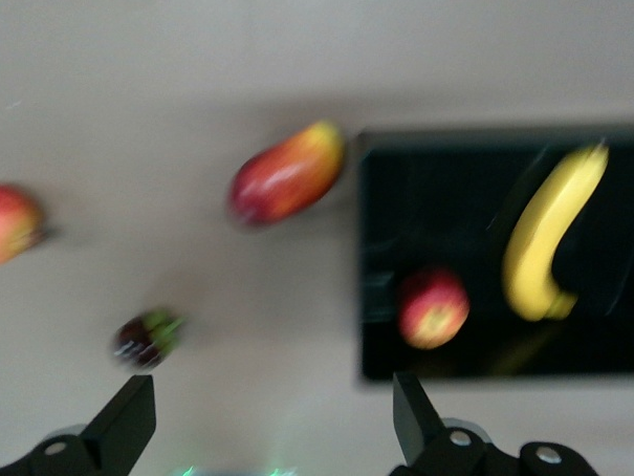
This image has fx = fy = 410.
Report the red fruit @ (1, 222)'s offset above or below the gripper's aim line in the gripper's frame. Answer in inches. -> Up by 1.9 in.
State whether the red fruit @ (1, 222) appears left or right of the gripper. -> Left.
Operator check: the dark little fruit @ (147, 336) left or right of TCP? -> Left.
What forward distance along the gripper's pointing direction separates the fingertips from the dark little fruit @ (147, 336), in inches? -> Approximately 10.7 in.
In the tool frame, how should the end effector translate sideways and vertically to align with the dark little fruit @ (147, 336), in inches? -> Left by 6.3 in, then down by 3.1 in.
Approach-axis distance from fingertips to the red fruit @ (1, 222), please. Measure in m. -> Approximately 0.218 m.
